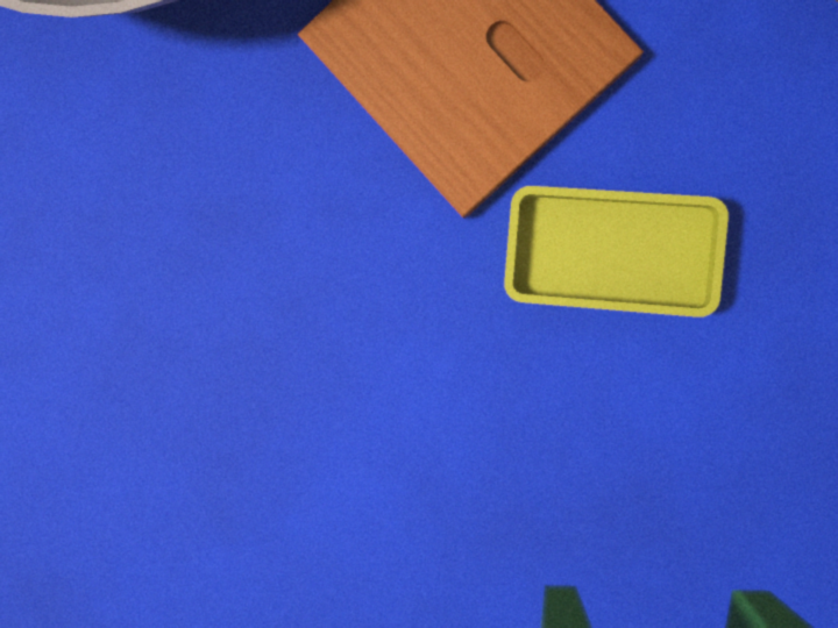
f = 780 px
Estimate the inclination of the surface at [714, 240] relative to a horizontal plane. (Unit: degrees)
82

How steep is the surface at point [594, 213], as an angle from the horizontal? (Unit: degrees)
0

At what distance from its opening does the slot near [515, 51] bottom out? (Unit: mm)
3

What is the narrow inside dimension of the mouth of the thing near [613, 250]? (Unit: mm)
32

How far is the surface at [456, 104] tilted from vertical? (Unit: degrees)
90

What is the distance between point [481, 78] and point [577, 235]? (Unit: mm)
59

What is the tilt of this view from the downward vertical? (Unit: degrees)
9

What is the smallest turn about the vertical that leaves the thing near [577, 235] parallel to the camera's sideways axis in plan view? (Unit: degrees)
5

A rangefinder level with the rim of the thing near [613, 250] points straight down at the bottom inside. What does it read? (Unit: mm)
8

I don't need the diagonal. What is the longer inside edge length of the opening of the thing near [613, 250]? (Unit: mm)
61

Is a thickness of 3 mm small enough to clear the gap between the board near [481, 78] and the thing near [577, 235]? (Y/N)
Y

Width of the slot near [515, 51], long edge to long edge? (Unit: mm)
10

